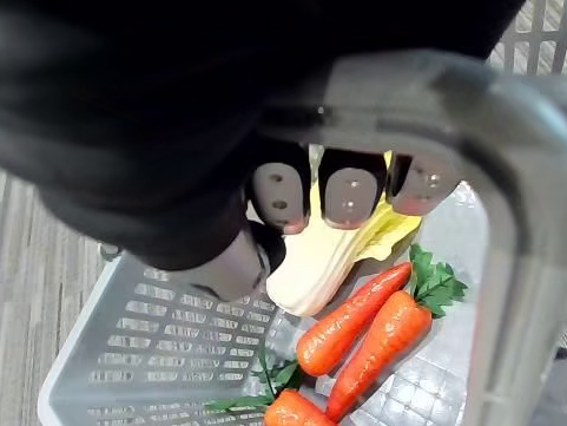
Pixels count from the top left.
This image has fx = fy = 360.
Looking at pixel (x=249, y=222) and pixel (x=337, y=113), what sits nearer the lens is pixel (x=337, y=113).
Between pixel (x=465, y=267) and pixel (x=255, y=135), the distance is 324mm.
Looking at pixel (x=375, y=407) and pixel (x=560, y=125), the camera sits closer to pixel (x=560, y=125).
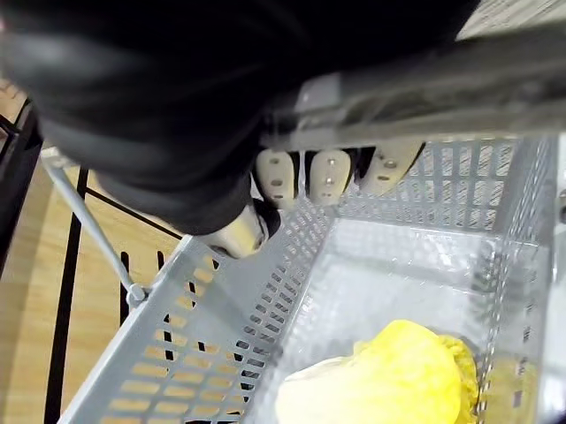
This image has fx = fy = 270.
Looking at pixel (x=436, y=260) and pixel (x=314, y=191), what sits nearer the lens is pixel (x=314, y=191).
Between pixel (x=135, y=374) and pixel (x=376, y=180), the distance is 180mm.
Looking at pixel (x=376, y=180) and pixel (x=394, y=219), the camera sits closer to pixel (x=376, y=180).
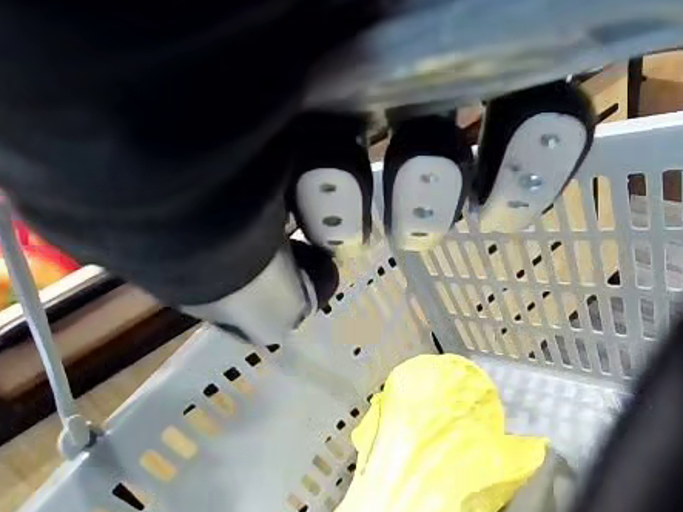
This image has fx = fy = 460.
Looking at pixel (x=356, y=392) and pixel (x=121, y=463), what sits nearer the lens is pixel (x=121, y=463).
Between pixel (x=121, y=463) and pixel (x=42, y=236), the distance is 175mm.
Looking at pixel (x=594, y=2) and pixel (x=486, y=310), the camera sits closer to pixel (x=594, y=2).
